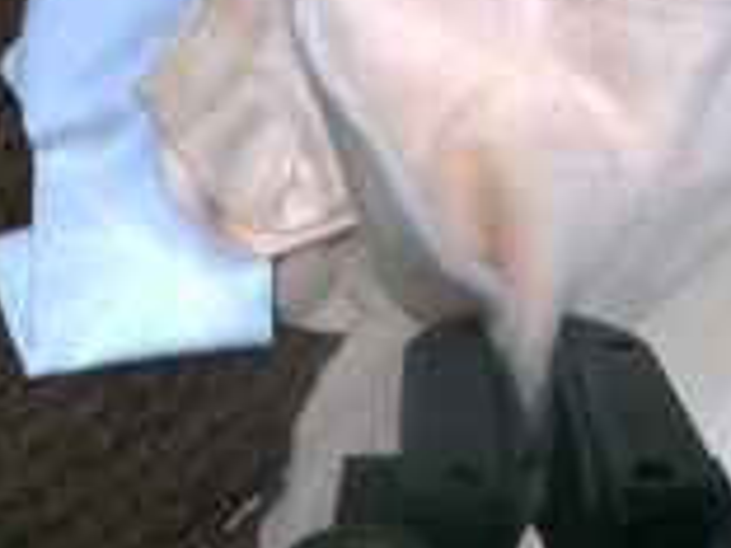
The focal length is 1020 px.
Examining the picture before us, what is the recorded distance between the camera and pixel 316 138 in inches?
13.09

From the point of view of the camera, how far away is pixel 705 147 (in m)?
0.112

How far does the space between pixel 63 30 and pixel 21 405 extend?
12.5cm

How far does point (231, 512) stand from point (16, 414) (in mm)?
81

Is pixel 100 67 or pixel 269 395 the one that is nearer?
pixel 100 67

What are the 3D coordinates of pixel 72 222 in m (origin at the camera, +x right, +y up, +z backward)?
(-0.096, 0.017, -0.343)

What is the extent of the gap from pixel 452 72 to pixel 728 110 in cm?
3.4

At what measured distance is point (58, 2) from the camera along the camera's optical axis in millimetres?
331

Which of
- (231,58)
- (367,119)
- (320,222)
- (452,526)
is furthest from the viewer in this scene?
(320,222)

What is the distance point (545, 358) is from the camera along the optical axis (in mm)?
107

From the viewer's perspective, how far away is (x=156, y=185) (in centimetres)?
34.9

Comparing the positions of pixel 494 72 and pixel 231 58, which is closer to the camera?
pixel 494 72

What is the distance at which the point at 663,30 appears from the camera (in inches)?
4.04

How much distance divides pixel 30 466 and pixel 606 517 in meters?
0.307

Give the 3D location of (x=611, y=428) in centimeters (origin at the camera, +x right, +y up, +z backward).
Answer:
(2.1, -1.3, -8.6)

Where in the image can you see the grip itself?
(508,419)

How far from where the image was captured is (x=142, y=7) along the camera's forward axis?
335 millimetres

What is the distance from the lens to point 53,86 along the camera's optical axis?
335mm
